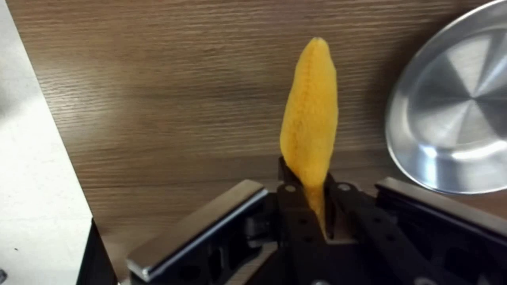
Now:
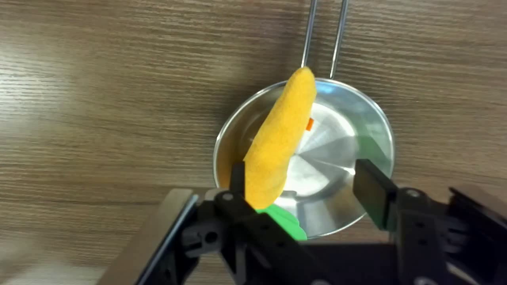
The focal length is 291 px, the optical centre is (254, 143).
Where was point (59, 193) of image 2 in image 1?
[208, 178]
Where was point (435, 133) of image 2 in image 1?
out of view
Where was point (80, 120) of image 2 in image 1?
[232, 97]
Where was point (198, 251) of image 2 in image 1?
on the gripper
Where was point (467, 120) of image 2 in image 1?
out of view
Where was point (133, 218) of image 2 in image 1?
hidden
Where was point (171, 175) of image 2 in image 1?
hidden
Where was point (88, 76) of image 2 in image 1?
[244, 46]
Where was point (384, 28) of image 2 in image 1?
out of view
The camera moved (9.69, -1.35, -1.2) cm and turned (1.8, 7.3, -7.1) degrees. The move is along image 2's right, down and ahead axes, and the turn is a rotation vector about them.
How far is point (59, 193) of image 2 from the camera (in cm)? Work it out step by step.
Same point in image 1: (208, 178)
Lens distortion: small
Without the rotation = (208, 178) rotated by (-1.8, -7.3, 7.1) degrees = (164, 180)
Disparity in x = 164 - 59 = 105 px
Pixels from centre = 164 - 254 = -90 px
Depth = (focal length · move right - pixels from centre · move ahead) / disparity = (291 · 9.69 - (-90) · (-1.2)) / 105 = (2819.79 - 108) / 105 = 2711.79 / 105 = 25.8 cm
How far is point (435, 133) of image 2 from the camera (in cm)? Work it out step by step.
Same point in image 1: out of view, so can't triangulate
Estimated depth ≈ 22.7 cm
